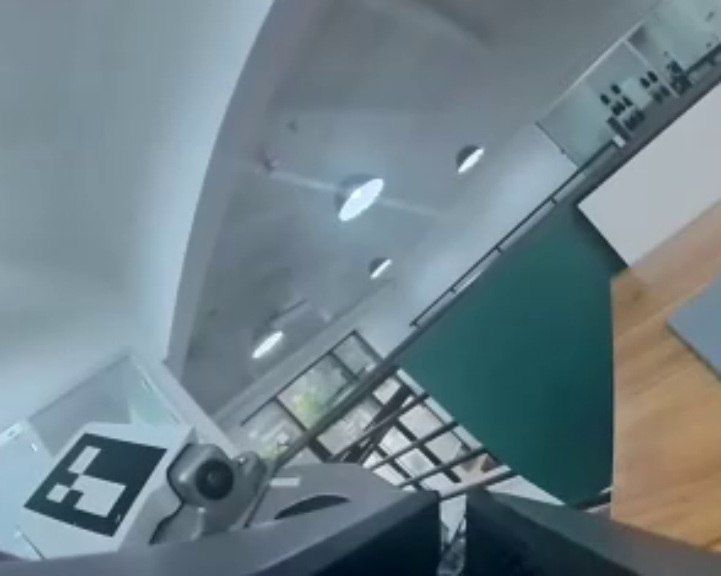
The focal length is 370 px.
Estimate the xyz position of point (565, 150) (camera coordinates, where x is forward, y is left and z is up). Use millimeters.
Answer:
(4644, -2860, 2049)

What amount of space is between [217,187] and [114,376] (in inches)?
77.18

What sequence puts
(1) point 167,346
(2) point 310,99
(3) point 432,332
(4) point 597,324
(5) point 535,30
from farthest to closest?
(5) point 535,30, (2) point 310,99, (1) point 167,346, (3) point 432,332, (4) point 597,324

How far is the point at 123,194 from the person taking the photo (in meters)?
2.270

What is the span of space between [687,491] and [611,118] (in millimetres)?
5695

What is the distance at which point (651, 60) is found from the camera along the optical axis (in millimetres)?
3569

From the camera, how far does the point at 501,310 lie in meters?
0.969

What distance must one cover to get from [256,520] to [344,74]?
3965 millimetres

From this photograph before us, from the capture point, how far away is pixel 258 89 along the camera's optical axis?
1479 mm

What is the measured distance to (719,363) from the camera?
11.07 inches

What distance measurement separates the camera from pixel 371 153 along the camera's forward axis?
14.599ft

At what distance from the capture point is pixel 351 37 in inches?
124.96

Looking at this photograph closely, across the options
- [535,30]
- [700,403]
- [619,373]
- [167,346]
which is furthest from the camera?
[535,30]

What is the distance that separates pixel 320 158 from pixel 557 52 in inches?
132.89

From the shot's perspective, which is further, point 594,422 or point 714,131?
point 594,422

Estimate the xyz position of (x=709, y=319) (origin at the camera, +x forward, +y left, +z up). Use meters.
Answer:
(0.344, -0.446, -0.038)

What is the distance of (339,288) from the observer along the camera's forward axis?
210.11 inches

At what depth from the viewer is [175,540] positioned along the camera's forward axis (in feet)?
0.435

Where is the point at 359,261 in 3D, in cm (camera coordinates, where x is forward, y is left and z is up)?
(527.5, 2.3, 37.9)

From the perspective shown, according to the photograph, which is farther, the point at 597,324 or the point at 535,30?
the point at 535,30

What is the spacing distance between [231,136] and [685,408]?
5.875 feet

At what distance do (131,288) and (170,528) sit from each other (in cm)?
315.6

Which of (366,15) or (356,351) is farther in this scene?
(356,351)
